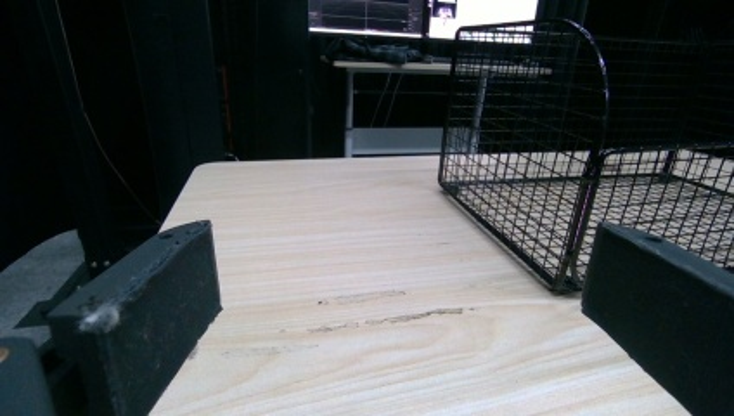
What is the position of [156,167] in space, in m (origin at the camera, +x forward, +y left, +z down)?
(1.451, 0.817, -0.159)

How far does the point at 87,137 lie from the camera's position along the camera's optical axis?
1178mm

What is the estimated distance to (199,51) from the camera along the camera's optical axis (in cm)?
134.5

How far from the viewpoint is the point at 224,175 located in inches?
17.45

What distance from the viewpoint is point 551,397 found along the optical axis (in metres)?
0.18

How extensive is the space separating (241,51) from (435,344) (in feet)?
5.47

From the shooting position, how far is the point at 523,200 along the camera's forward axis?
1.340 feet

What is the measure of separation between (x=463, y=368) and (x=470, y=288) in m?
0.07

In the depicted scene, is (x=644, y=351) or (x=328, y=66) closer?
(x=644, y=351)

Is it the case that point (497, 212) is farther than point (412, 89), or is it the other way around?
point (412, 89)

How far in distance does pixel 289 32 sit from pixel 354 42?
26.8 centimetres

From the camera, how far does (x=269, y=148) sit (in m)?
1.75

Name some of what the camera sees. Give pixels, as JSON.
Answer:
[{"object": "wire basket", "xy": [554, 148]}]

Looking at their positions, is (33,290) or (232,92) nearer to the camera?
(33,290)

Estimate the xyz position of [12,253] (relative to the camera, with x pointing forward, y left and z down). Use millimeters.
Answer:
(1308, 1242, 160)

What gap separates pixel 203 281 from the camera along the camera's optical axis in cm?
8.2

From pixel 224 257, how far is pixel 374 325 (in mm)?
131

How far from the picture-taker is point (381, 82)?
6.695ft
